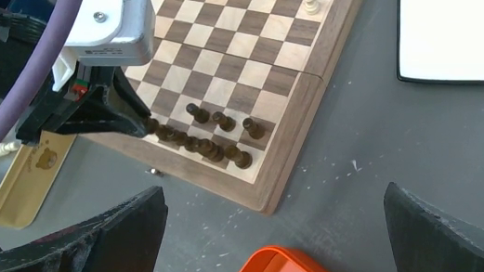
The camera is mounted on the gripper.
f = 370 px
Q: From the wrist camera's view, toward which side should the dark brown pawn @ (241, 157) be moved to get in line with the gripper?
A: right
Q: Would a straight-line move of 60cm from the gripper's fingertips be enough to reach the board @ (241, 52)?
A: Yes.
Q: Does 6cm of forward motion undershoot the dark brown pawn @ (241, 157), in terms of where the gripper's fingertips end up?
A: Yes.
